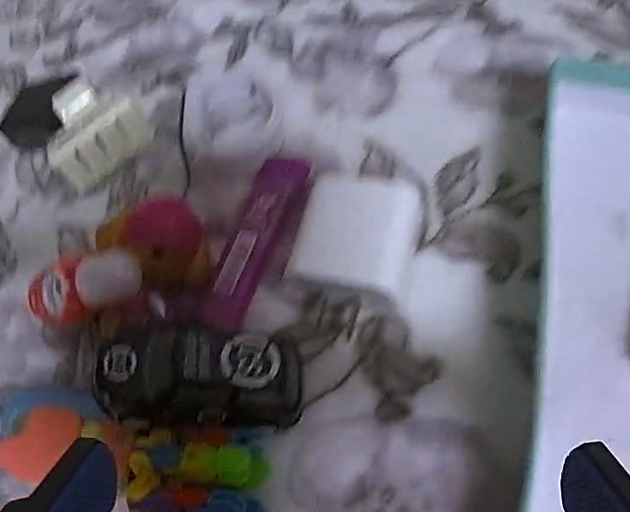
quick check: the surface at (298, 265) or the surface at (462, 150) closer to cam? The surface at (298, 265)
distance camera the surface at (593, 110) 21.5 centimeters
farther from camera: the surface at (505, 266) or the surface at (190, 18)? The surface at (190, 18)
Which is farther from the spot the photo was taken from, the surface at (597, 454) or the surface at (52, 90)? The surface at (52, 90)
